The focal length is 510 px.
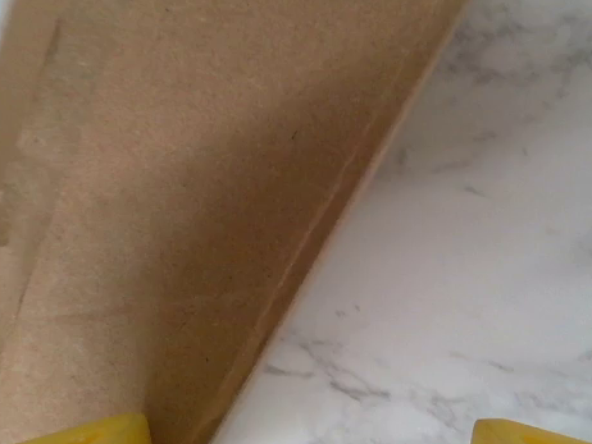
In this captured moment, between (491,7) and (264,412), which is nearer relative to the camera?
(491,7)

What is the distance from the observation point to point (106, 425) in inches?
3.30

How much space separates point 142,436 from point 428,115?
6.77 inches

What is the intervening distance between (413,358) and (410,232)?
0.178ft

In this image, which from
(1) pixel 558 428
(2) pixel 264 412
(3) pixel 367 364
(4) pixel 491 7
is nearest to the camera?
(1) pixel 558 428

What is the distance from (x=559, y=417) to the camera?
17.8 cm

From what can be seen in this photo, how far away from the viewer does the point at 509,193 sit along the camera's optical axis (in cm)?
19.4

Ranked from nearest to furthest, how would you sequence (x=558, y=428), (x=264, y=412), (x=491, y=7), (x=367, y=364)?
1. (x=558, y=428)
2. (x=491, y=7)
3. (x=367, y=364)
4. (x=264, y=412)

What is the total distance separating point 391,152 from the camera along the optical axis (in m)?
0.222

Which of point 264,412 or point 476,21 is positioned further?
point 264,412

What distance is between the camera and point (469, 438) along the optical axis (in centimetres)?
19.6

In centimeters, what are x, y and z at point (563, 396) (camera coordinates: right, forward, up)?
(9.8, 17.8, -6.4)

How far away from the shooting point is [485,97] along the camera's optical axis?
0.660 ft

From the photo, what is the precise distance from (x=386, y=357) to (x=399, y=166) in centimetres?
8.4

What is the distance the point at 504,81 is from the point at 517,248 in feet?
0.216

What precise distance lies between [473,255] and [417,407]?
69 millimetres

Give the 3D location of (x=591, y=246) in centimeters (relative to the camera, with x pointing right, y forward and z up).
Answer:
(10.6, 17.7, -0.9)

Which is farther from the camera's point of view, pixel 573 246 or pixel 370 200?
pixel 370 200

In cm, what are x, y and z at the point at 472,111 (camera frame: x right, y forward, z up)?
(7.1, 20.4, 4.4)

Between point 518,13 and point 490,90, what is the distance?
0.030 metres

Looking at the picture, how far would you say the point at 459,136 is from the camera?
0.206 m

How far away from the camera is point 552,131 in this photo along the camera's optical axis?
0.611 ft

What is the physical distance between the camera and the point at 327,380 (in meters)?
0.234
